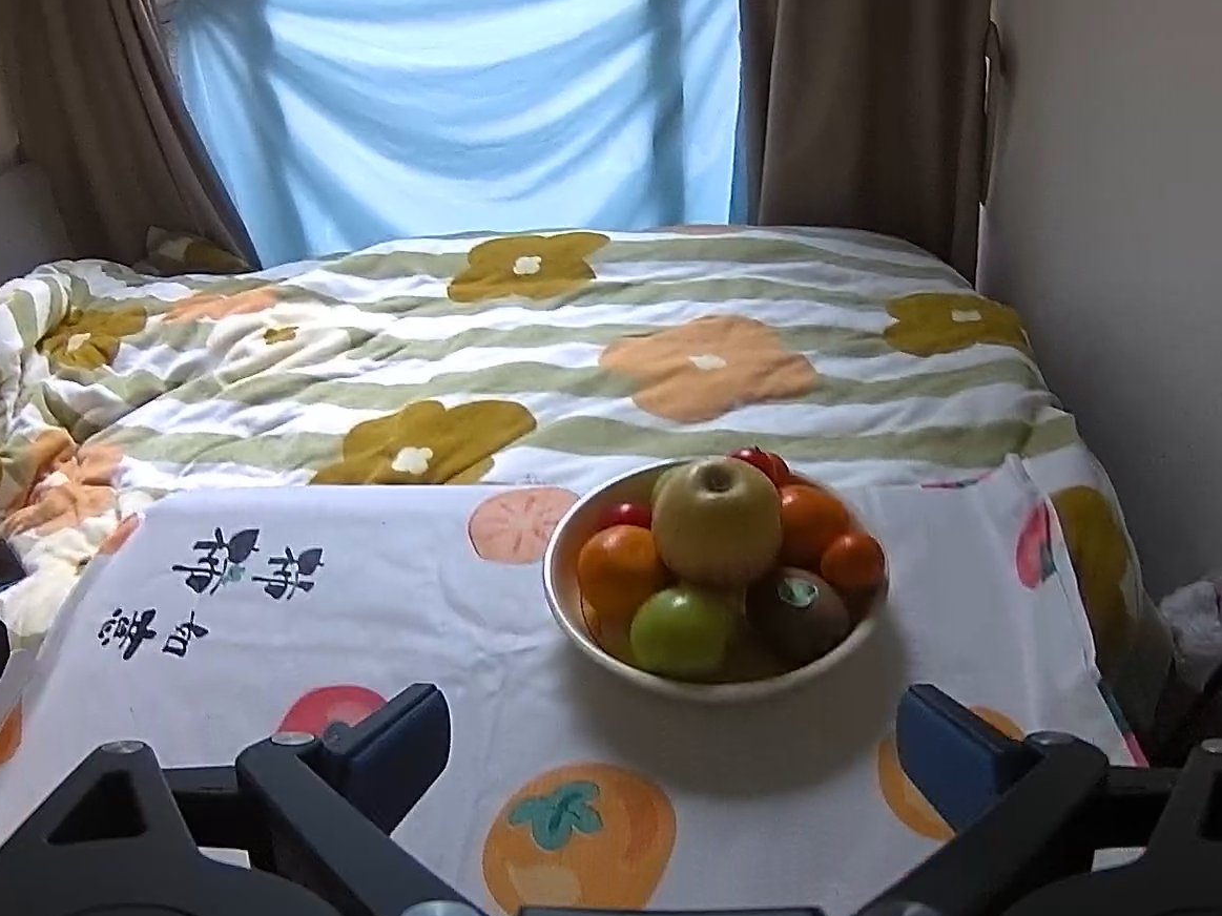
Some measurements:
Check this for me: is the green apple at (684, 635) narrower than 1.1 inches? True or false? false
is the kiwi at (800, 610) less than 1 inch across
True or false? false
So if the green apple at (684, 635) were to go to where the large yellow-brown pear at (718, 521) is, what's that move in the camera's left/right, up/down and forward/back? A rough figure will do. 1 inch right, 2 inches up, 0 inches forward
